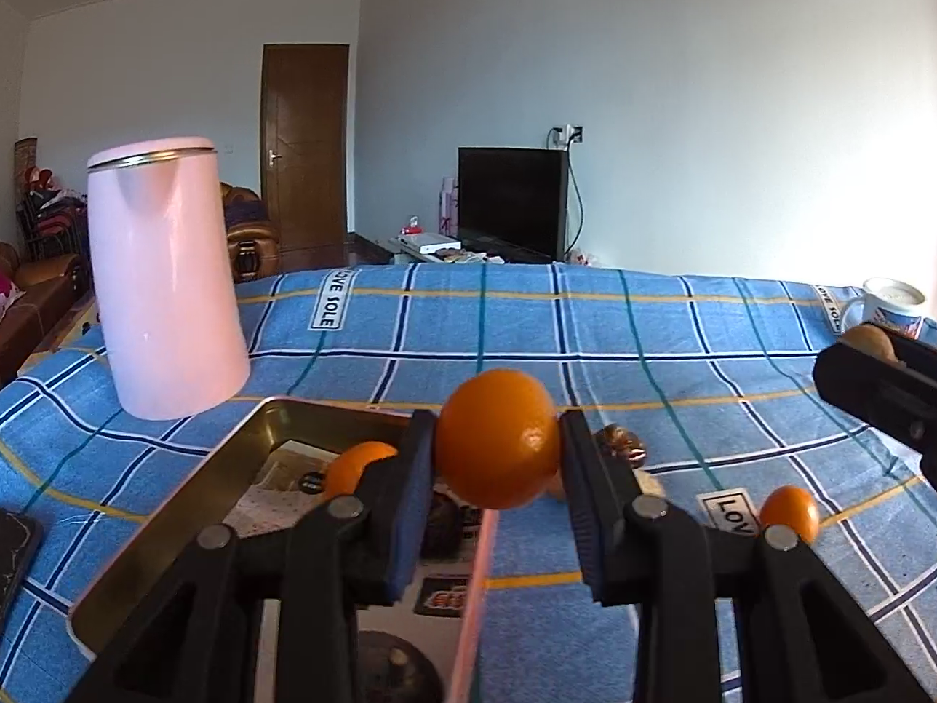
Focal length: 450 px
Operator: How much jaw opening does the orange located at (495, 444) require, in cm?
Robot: approximately 3.1 centimeters
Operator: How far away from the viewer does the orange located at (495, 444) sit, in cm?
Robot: approximately 10.4 centimeters
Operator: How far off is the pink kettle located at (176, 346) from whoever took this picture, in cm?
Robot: approximately 27.7 centimeters
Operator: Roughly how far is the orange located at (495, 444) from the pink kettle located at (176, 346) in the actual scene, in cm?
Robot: approximately 30.1 centimeters
